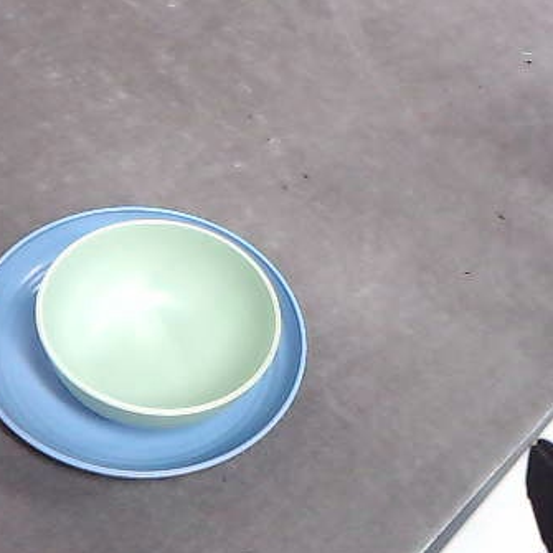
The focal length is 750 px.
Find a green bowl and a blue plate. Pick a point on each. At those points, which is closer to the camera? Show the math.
Green bowl: at (159, 317), depth ≈ 47.8 cm
Blue plate: at (27, 395), depth ≈ 42.8 cm
Compare the depths: 42.8 < 47.8
Closer to the camera: blue plate
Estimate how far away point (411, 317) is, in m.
0.524
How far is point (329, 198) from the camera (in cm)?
58.7
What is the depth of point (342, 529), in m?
0.416
